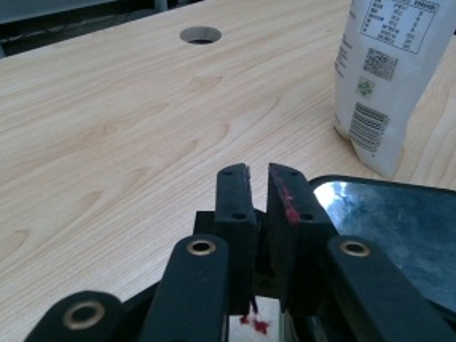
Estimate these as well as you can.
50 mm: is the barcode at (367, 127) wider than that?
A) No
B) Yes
A
